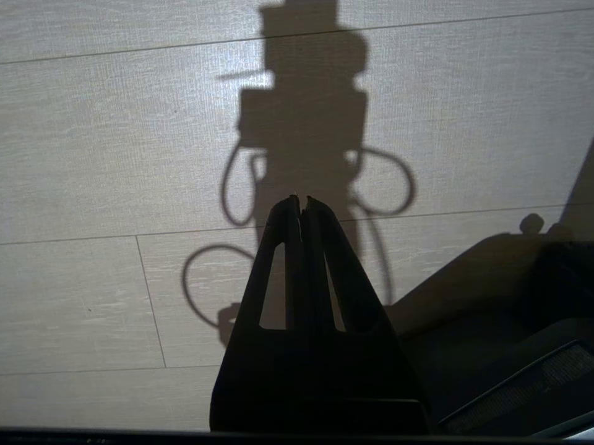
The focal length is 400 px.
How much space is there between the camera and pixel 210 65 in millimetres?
392

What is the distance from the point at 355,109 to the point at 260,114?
0.315 ft

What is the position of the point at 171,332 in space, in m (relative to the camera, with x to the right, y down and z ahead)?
(-0.161, 0.141, 0.502)

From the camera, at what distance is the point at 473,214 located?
46.4 centimetres

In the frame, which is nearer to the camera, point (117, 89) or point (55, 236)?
point (117, 89)

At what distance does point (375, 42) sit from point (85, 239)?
0.378m

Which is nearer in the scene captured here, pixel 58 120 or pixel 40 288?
pixel 58 120

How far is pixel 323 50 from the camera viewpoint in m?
0.394

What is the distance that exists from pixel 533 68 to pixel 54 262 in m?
0.559

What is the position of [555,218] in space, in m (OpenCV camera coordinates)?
(0.287, -0.004, 0.470)

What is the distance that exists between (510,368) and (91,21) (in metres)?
0.474

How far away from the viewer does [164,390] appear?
536 millimetres

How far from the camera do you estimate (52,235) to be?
44.6 cm

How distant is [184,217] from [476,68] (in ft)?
1.102

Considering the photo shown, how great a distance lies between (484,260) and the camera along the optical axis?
0.484 m

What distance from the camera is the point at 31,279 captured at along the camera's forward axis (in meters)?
0.466

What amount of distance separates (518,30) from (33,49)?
46.8 centimetres

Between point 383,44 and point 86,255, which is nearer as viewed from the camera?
point 383,44

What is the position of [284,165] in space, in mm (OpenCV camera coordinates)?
(-14, -60, 432)

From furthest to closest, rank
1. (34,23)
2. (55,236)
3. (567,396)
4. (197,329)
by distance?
(197,329), (55,236), (34,23), (567,396)

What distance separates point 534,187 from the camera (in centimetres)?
45.6

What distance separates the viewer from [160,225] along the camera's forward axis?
1.468ft

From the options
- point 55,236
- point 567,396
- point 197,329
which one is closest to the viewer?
point 567,396
